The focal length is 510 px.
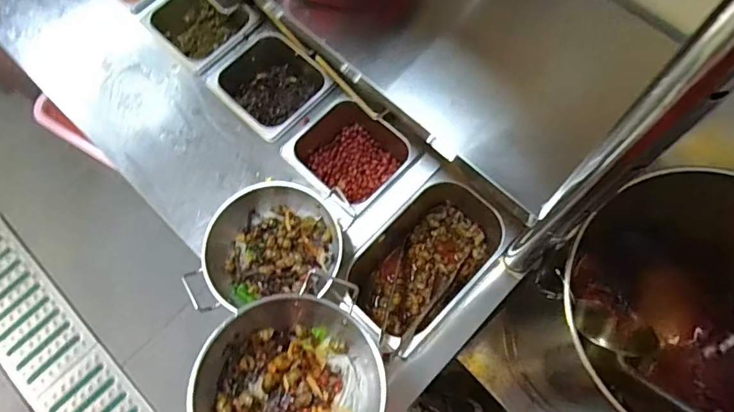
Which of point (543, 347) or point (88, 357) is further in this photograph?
point (88, 357)

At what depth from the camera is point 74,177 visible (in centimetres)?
167.6

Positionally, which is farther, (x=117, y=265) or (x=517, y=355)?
(x=117, y=265)

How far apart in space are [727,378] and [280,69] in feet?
2.955

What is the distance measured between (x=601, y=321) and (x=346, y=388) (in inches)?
19.50

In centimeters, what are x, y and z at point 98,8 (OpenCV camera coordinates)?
(-48.7, -35.9, 91.8)

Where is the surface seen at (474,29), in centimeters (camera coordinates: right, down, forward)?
(19.2, -31.5, 89.9)

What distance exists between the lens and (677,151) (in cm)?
72.6

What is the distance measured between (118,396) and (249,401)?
1140 mm

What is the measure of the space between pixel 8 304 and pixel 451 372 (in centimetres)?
136.5

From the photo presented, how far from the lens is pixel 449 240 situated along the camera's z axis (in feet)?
2.689

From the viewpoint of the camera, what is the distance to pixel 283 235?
71.5 centimetres

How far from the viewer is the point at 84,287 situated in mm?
1548

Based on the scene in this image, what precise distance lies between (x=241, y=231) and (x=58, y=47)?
0.521m

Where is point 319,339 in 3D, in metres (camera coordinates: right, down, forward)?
(-0.053, 0.149, 0.565)

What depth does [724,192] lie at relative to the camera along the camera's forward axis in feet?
2.476

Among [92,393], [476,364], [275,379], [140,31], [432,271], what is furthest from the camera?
[92,393]

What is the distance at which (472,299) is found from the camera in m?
0.706

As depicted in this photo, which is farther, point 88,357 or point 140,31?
point 88,357

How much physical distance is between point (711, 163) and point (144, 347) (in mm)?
1439

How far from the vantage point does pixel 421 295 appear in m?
0.787

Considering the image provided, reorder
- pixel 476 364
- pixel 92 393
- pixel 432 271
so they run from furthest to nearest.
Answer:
pixel 92 393 → pixel 476 364 → pixel 432 271

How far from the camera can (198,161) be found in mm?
806
